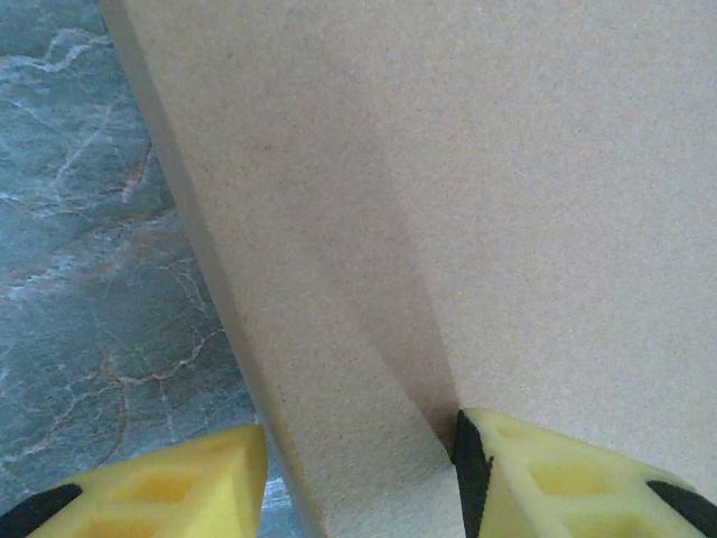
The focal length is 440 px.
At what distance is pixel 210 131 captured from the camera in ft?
0.284

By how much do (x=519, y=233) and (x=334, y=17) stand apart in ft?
0.225

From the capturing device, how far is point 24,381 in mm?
92

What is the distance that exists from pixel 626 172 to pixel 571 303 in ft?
0.138

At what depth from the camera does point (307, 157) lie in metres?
0.095

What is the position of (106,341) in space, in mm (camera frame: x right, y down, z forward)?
(-55, 16, 97)

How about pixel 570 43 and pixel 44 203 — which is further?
pixel 570 43

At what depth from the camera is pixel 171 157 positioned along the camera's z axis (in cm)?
8.7

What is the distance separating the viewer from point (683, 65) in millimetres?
130

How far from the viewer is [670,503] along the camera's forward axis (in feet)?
0.197

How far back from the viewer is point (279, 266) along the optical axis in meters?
0.093

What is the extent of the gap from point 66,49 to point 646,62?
0.485 ft

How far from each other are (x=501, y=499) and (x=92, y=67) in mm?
111

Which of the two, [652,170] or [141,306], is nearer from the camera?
[141,306]

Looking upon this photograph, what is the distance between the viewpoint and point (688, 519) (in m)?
0.057

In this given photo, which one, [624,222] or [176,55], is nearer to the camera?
[176,55]

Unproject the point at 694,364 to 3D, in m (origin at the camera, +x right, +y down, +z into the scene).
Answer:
(0.112, 0.031, 0.143)

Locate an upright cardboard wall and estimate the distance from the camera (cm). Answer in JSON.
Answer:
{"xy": [336, 336], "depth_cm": 9.8}
